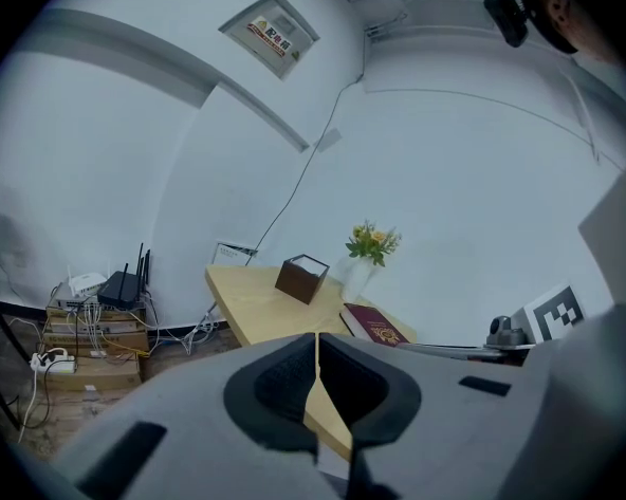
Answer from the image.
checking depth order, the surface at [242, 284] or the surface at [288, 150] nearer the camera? the surface at [242, 284]
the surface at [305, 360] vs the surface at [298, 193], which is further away the surface at [298, 193]
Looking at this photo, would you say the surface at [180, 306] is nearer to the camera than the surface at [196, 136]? no
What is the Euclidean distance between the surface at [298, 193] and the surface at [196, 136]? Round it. 0.70 metres
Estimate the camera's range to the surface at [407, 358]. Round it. 0.06 metres
